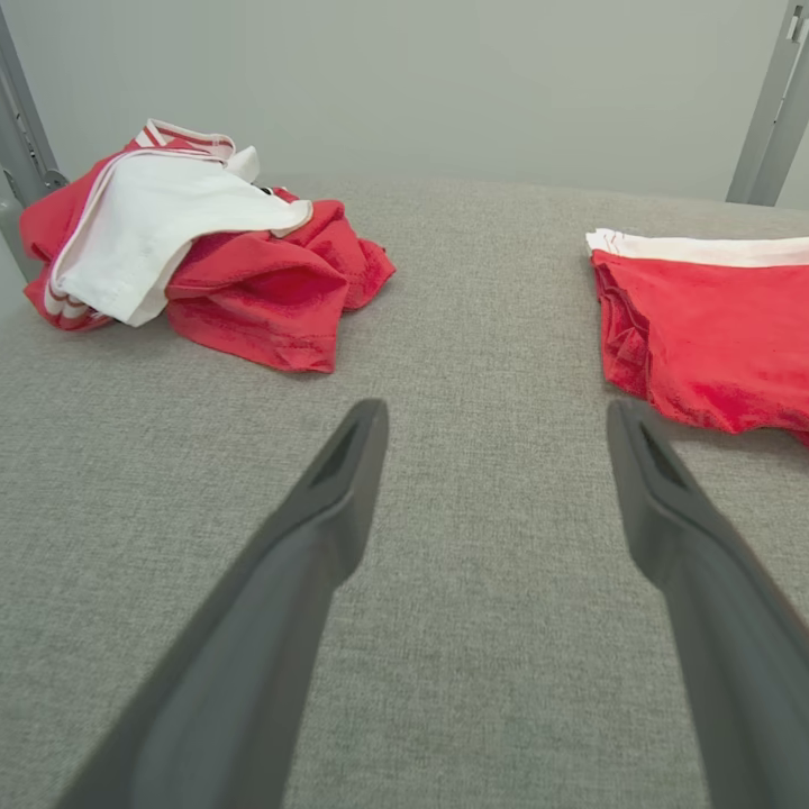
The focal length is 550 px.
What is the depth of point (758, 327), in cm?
27.6
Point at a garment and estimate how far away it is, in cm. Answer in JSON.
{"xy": [157, 237], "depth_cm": 24.1}
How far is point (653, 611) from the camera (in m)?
0.182
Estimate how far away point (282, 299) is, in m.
0.258
